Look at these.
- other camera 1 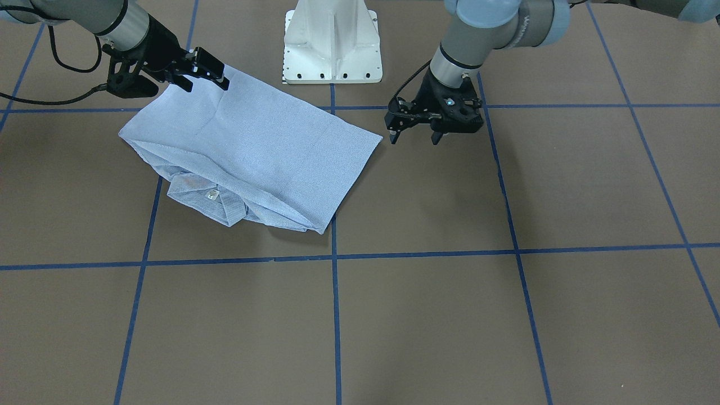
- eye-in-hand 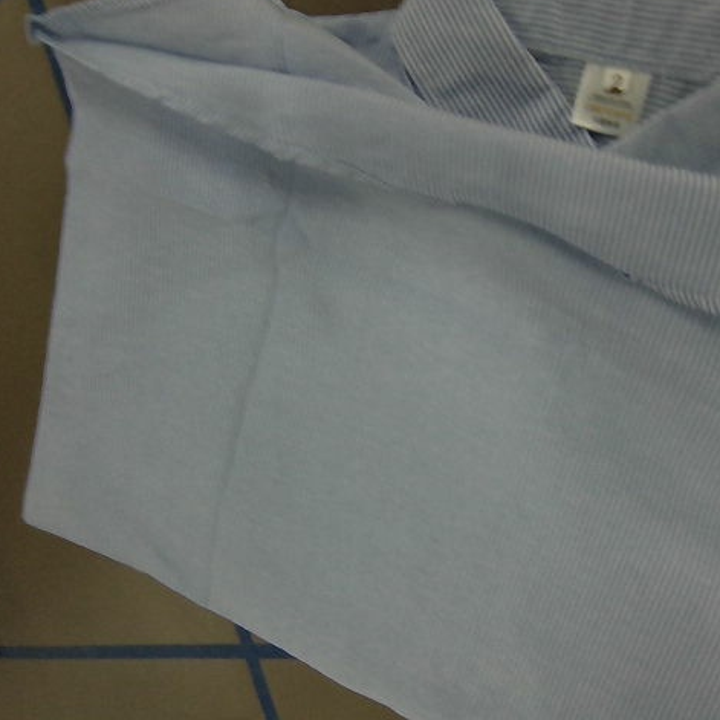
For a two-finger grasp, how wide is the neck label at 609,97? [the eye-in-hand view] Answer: Around 2.3 cm
